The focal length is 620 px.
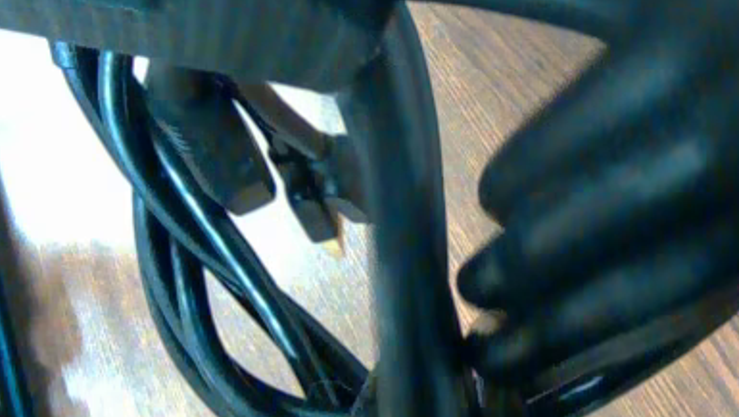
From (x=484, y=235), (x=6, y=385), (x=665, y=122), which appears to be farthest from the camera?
(x=6, y=385)

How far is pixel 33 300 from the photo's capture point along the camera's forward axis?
421 mm

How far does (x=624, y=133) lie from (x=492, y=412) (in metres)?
0.036

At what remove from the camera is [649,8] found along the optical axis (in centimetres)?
5.7

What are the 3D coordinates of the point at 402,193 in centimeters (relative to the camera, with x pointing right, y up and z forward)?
(0.4, 0.2, 7.7)

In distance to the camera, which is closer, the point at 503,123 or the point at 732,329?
the point at 732,329

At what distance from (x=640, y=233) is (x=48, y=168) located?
1.472 feet

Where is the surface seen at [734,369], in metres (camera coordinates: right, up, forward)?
(0.155, -0.069, 0.251)

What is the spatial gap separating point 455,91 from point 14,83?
13.20 inches

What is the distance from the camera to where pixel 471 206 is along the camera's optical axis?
0.315m

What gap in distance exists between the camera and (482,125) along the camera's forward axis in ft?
1.059

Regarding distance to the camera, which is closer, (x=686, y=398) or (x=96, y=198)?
(x=686, y=398)

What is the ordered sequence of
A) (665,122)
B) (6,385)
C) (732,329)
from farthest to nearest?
1. (6,385)
2. (732,329)
3. (665,122)

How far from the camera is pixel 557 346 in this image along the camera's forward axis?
0.272ft

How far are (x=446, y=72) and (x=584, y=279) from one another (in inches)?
10.93

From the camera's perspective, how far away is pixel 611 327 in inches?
3.05

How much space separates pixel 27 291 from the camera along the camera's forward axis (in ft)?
1.393

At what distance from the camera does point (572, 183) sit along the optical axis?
6.9 cm

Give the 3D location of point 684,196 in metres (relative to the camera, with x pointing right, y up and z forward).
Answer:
(0.033, 0.001, 0.061)

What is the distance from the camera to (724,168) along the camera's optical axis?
5.7cm

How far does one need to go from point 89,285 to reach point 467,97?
0.838 feet

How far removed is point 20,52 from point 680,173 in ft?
1.722
